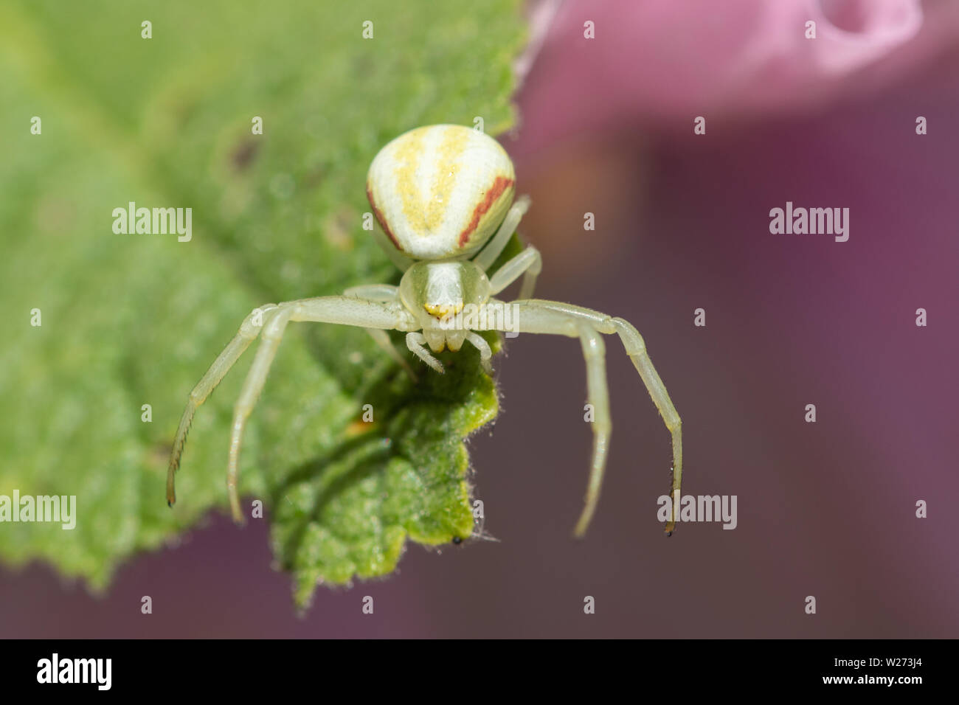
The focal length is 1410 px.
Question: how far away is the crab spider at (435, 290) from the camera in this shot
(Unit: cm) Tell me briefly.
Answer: 5.3 cm.

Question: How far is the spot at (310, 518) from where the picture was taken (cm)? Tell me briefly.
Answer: 5.2 cm or so.

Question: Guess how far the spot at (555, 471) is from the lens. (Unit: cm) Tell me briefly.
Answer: 6.2 cm, roughly.

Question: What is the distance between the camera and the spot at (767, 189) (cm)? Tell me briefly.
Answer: Looks like 5.8 cm.

